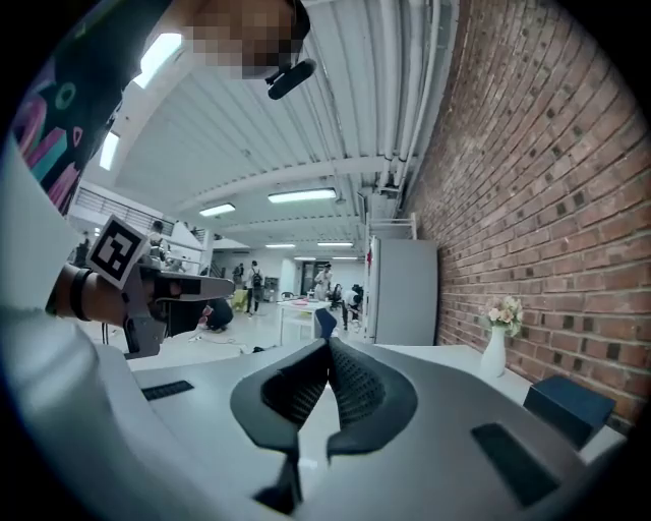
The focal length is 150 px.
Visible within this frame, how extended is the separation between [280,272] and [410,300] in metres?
3.406

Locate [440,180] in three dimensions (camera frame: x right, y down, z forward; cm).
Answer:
(107.8, -76.4, 115.1)

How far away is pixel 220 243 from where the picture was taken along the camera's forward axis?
423.3 centimetres

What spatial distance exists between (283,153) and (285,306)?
2.414 metres

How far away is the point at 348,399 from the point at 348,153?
271.6 centimetres

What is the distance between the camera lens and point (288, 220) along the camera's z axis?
13.154 ft

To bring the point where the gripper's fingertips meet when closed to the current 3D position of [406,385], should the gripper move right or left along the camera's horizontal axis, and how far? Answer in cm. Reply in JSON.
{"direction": "right", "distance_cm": 4.0}

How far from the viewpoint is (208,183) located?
2652 mm

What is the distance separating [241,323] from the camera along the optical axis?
124.98 inches

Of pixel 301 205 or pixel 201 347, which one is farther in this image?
pixel 301 205

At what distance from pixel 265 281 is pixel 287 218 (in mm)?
1846

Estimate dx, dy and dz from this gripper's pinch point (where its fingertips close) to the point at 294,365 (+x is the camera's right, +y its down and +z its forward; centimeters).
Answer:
(-0.9, 0.0, -3.9)

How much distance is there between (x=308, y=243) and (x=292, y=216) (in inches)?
35.05

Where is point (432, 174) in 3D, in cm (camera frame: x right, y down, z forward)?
(113.0, -92.7, 131.3)

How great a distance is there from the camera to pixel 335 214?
389.6 centimetres

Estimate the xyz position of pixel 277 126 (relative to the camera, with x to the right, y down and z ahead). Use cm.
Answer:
(-66.3, -179.7, 159.8)

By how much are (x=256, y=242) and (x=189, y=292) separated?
437.5cm

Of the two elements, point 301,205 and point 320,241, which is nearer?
point 301,205

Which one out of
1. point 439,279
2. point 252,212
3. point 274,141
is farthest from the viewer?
point 252,212

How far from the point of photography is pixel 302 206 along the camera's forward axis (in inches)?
140.68

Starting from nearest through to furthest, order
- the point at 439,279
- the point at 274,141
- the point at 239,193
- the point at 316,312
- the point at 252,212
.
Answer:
the point at 439,279 < the point at 316,312 < the point at 274,141 < the point at 239,193 < the point at 252,212

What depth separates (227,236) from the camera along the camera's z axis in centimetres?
403.9

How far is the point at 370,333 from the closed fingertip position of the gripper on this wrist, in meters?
1.313

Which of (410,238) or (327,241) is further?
(327,241)

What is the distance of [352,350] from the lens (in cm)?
8.5

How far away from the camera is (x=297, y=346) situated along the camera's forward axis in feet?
0.287

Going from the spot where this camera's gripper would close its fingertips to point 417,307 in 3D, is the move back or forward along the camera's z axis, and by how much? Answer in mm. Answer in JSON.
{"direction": "forward", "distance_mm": 1059}
